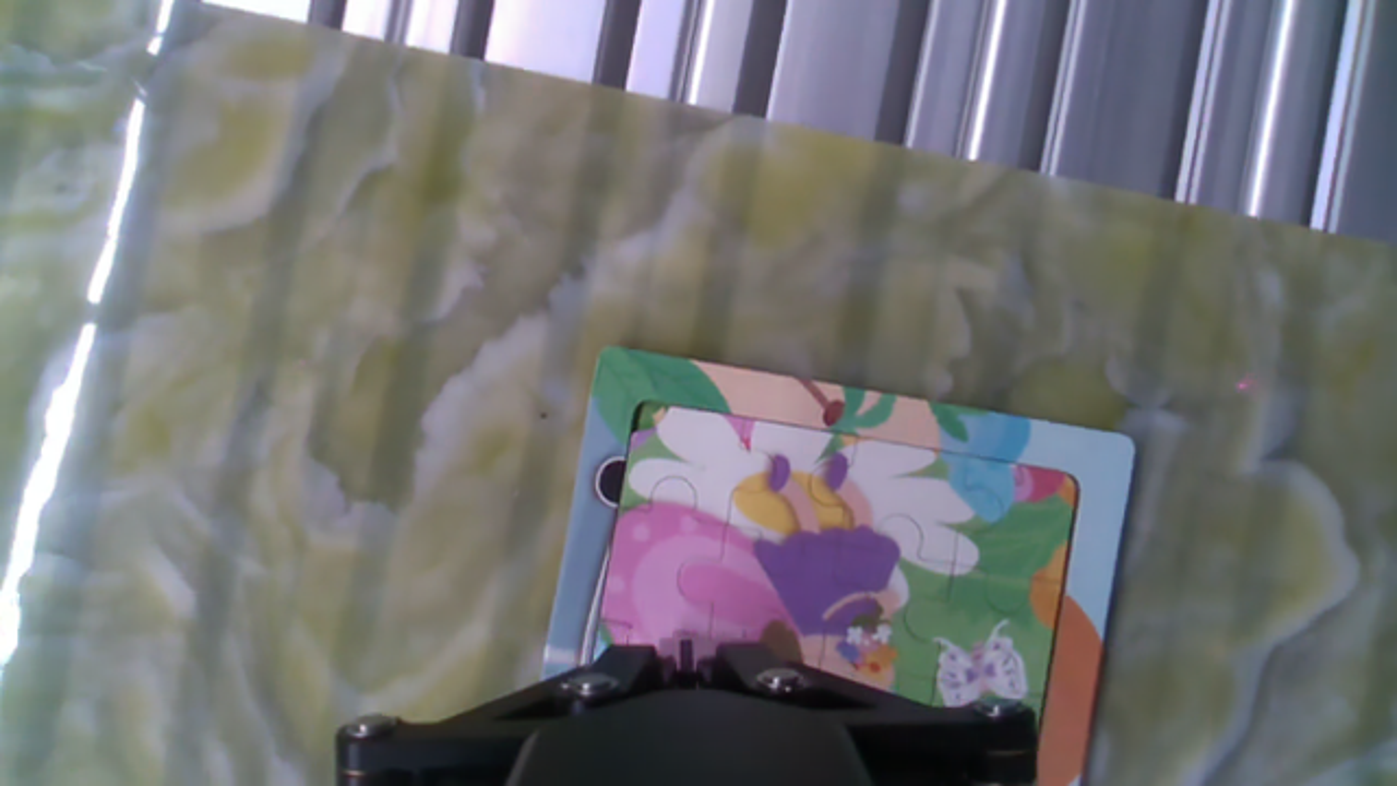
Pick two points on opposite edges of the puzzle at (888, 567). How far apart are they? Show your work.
True size ≈ 12.1 cm
Edges: (616, 518), (1058, 599)
Apparent size = √((1058 - 616)² + (599 - 518)²) = 449 px
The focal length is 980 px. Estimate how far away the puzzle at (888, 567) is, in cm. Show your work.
Depth = focal length · true size / apparent size = 980 · 12.1 / 449 = 26.4 cm
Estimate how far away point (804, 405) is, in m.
0.27
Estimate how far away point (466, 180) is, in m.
0.27
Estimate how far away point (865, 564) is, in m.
0.27
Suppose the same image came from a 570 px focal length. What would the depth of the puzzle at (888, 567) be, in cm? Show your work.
Depth = focal length · true size / apparent size = 570 · 12.1 / 449 = 15.4 cm
